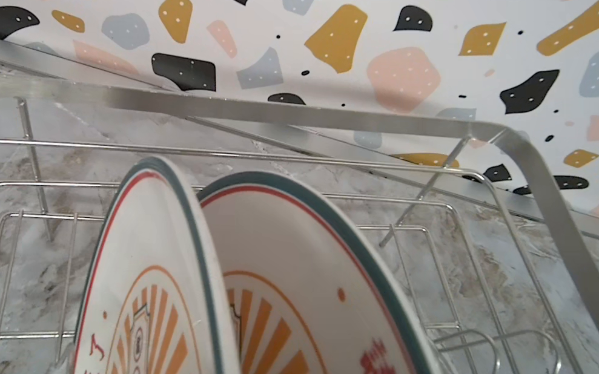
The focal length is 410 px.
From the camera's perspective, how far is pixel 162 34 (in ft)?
1.01

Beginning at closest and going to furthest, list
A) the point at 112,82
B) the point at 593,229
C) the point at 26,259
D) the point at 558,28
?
the point at 26,259
the point at 558,28
the point at 112,82
the point at 593,229

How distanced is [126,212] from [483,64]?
28.1 cm

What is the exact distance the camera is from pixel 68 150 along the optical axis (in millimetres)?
265

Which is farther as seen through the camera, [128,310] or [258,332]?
[128,310]

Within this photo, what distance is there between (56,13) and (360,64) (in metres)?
0.24

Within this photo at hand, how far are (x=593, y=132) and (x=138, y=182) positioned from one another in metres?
0.37

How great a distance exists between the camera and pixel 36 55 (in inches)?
12.06

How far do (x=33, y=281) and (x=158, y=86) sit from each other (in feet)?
0.61

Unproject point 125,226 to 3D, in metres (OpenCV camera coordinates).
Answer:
(-0.072, 0.015, 0.158)

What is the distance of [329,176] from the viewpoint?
344mm

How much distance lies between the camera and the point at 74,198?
0.25m

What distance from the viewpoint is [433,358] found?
9.0 cm

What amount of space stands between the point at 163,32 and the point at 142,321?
0.766 feet

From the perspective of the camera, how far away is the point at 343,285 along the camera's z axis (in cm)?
11.2

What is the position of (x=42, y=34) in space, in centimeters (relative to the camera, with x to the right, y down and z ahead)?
(-21.8, -12.1, 30.7)

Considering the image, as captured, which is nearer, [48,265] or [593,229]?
[48,265]

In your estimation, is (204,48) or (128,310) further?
(204,48)

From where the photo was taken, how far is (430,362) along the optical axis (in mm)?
89

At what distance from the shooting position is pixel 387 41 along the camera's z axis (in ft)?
1.02

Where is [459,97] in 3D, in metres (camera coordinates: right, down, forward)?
(0.123, -0.068, 0.351)

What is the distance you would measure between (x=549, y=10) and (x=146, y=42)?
0.930 feet

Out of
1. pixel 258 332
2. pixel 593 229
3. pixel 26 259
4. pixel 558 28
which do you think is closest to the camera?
pixel 258 332
